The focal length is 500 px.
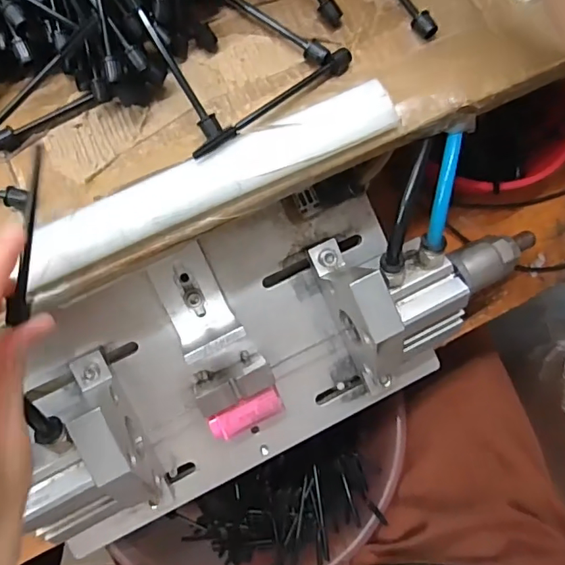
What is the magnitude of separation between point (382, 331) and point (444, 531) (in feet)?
0.97

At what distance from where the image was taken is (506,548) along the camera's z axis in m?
0.46

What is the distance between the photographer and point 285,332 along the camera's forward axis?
1.130ft

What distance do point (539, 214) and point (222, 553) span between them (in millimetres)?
459

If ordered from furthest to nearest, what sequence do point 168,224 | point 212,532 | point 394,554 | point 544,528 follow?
point 212,532, point 394,554, point 544,528, point 168,224

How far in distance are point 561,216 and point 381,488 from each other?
316 millimetres

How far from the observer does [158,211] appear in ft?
0.78

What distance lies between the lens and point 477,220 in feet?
1.35

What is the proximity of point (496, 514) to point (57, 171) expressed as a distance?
0.46m

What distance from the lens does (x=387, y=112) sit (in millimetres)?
254

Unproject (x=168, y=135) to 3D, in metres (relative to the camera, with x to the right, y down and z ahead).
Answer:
(-0.061, -0.079, 0.254)

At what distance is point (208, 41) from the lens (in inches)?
10.15

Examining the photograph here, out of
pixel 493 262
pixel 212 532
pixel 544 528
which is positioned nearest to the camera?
pixel 493 262

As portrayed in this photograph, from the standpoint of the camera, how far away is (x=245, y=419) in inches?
12.58

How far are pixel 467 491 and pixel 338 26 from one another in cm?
42.6

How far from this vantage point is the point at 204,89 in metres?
0.26

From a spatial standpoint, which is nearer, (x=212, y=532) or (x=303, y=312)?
(x=303, y=312)

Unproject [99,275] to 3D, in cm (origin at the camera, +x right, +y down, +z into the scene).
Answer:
(-9.2, -0.4, 24.4)

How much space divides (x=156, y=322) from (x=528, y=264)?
28.8 centimetres

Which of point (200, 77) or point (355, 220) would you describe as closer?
point (200, 77)

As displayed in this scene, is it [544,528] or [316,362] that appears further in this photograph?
[544,528]

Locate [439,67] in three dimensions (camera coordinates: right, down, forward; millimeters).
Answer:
(84, -117, 267)

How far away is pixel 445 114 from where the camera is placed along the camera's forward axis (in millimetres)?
264
